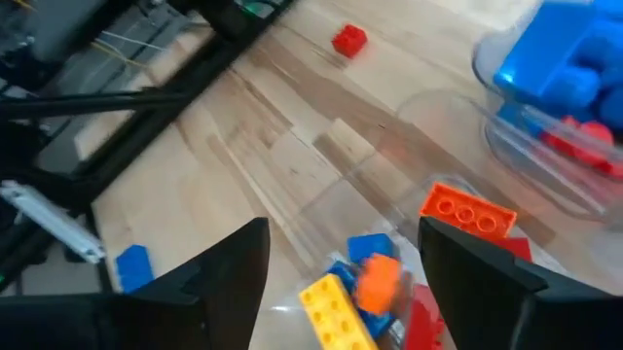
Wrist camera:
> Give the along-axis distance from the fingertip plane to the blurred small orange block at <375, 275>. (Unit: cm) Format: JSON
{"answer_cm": 10.1}
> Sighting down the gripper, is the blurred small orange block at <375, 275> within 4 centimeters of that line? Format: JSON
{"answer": false}
